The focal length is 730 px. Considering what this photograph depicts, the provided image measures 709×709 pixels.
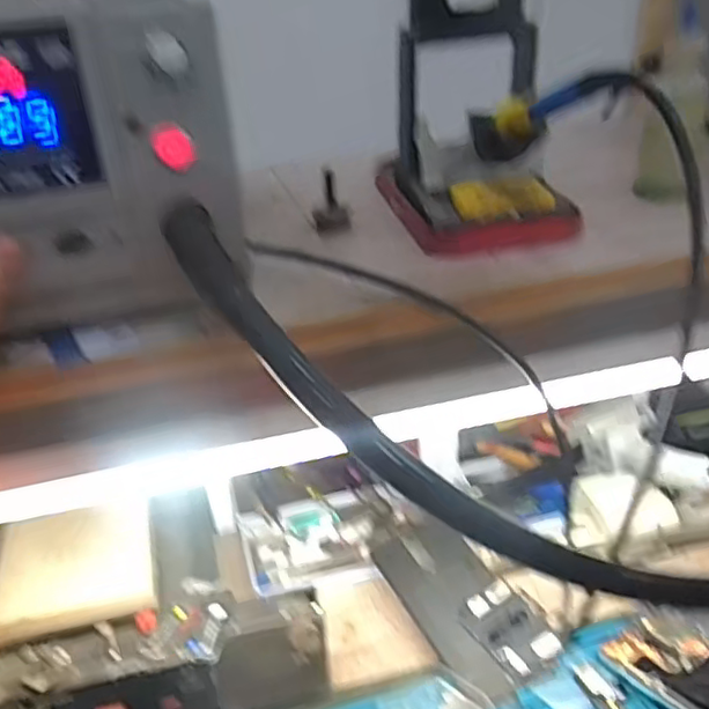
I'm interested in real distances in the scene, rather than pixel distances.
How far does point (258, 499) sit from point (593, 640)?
1.031 feet

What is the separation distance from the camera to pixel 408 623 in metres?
0.56

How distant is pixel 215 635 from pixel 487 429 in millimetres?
406

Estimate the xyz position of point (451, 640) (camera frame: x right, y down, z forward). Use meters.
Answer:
(0.072, 0.213, 0.523)

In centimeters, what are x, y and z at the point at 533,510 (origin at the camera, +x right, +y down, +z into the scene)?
(16.3, 14.5, 66.0)

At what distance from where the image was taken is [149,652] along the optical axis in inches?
17.33

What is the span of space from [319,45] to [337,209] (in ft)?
3.79

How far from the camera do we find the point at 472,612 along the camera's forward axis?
536 millimetres

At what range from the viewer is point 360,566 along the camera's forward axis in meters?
0.61

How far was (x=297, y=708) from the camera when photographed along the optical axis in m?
0.49

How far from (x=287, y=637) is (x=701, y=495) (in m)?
0.34

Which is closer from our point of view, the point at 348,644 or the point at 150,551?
the point at 150,551

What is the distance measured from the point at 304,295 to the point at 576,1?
1.26 metres

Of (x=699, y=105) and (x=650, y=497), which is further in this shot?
(x=650, y=497)

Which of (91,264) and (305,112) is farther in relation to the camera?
(305,112)

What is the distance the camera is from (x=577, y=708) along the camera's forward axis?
48.0cm

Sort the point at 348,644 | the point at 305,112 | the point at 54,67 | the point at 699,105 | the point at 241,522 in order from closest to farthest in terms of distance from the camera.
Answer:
the point at 54,67
the point at 699,105
the point at 348,644
the point at 241,522
the point at 305,112

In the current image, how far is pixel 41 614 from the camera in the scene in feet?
1.49

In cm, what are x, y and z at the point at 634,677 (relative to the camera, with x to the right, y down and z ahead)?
(19.4, 22.5, 49.2)

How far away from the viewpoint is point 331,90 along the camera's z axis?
1586mm

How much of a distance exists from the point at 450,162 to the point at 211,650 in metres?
0.34

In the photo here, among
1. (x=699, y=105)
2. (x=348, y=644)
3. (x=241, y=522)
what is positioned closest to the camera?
(x=699, y=105)

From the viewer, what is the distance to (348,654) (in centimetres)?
54.8
